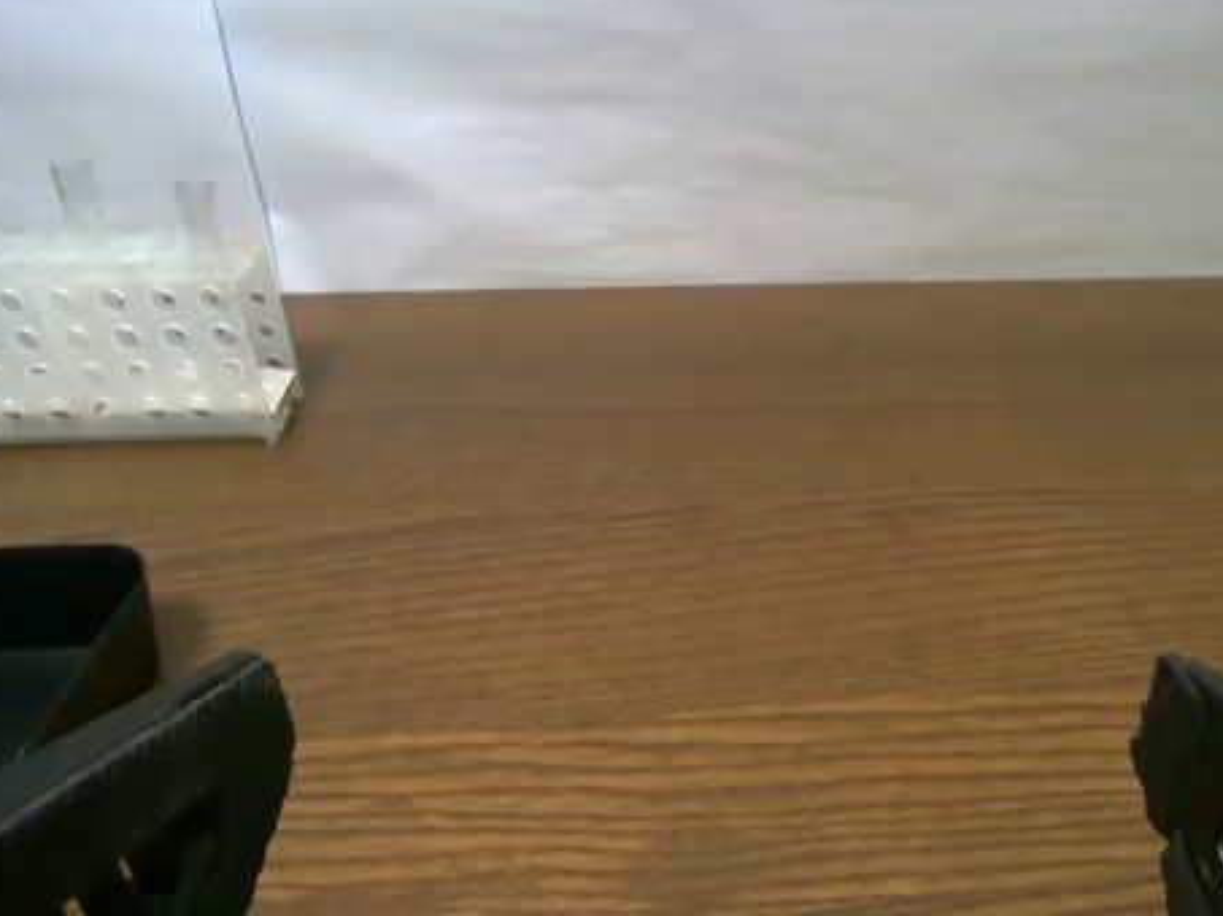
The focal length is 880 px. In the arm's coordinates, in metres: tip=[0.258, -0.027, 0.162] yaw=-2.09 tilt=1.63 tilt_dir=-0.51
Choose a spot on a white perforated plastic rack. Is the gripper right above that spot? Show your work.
White perforated plastic rack: at (82, 333)
Going straight down, the gripper lands: below the image
Error right in the image ≈ -0.319 m
Error up in the image ≈ 0.290 m
Image right, in the arm's axes = (cos(yaw), sin(yaw)) = (cos(-2.09), sin(-2.09)) = (-0.496, -0.868)
Image up, in the arm's axes = (-sin(yaw), cos(yaw)) = (0.868, -0.496)
Move = error right * image right + error up * image up = -0.319 * (-0.496, -0.868) + 0.290 * (0.868, -0.496) = (0.410, 0.133) m
Target = tip + move = (0.258, -0.027) + (0.410, 0.133) = (0.668, 0.106) m
Distance to move = sqrt(0.410^2 + 0.133^2) = 0.431 m
Lined up (within 0.02 m)? 0.431 >= 0.02, so no
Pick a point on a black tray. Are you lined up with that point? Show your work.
Black tray: at (17, 620)
Going straight down, the gripper lands: below the image
Error right in the image ≈ -0.261 m
Error up in the image ≈ 0.151 m
Image right, in the arm's axes = (cos(yaw), sin(yaw)) = (cos(-2.09), sin(-2.09)) = (-0.496, -0.868)
Image up, in the arm's axes = (-sin(yaw), cos(yaw)) = (0.868, -0.496)
Move = error right * image right + error up * image up = -0.261 * (-0.496, -0.868) + 0.151 * (0.868, -0.496) = (0.261, 0.152) m
Target = tip + move = (0.258, -0.027) + (0.261, 0.152) = (0.519, 0.125) m
Distance to move = sqrt(0.261^2 + 0.152^2) = 0.302 m
Lined up (within 0.02 m)? 0.302 >= 0.02, so no
